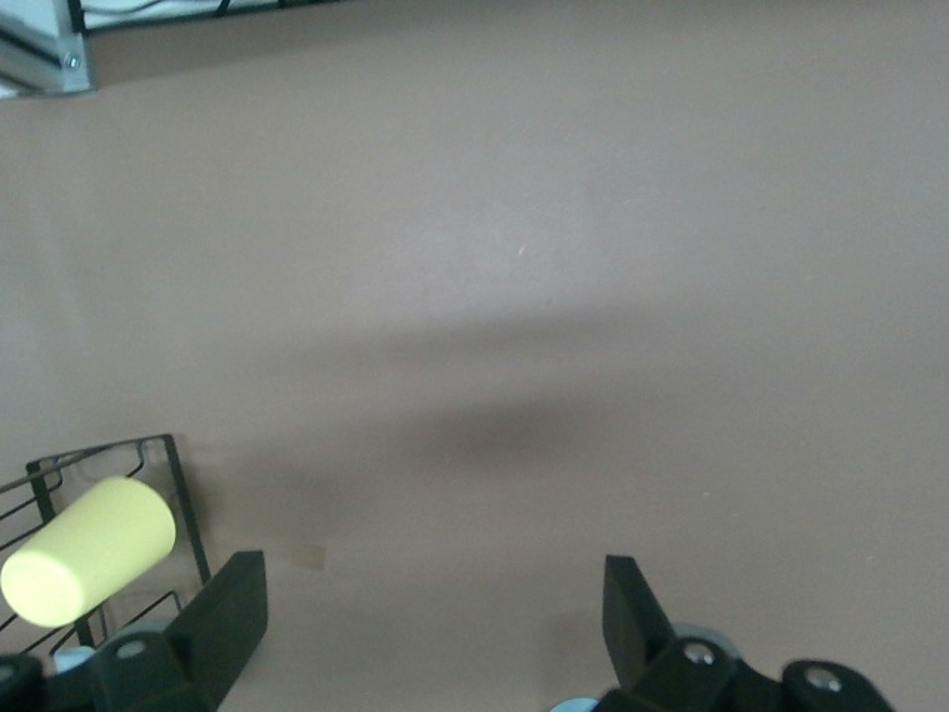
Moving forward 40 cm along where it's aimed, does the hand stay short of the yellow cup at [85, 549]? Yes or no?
No.
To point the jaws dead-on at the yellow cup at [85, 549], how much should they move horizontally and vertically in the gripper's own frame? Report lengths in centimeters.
left by 24.4, then down by 8.9
